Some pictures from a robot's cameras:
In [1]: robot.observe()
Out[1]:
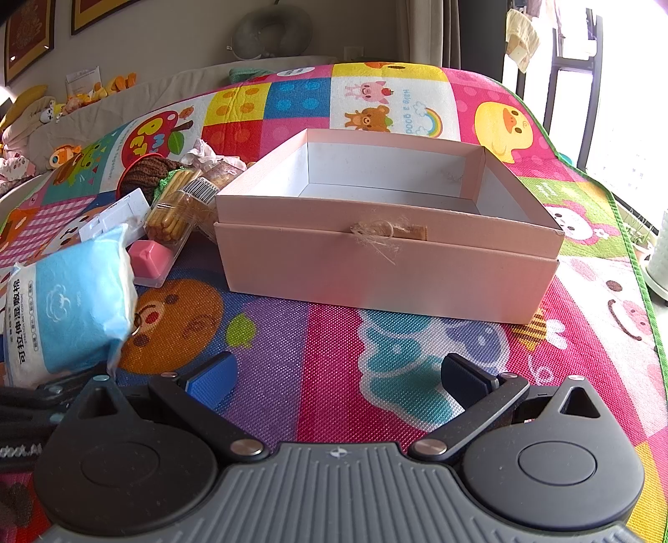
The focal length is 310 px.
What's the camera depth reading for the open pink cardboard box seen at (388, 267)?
Approximately 16.5 cm.
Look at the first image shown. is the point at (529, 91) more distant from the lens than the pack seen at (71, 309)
yes
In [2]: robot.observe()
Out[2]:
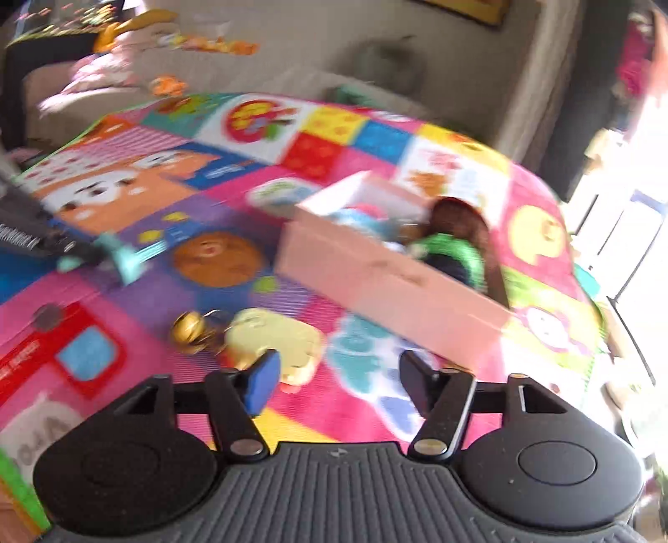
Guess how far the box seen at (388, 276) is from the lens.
Its depth is about 23.9 cm.
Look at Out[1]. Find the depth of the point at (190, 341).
Approximately 16.6 cm.
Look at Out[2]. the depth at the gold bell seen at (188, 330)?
Around 17.5 cm.
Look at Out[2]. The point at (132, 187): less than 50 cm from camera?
yes
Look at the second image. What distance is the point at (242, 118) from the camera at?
54.4 cm, roughly.
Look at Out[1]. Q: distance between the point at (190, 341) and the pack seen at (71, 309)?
Looks like 7.4 cm.
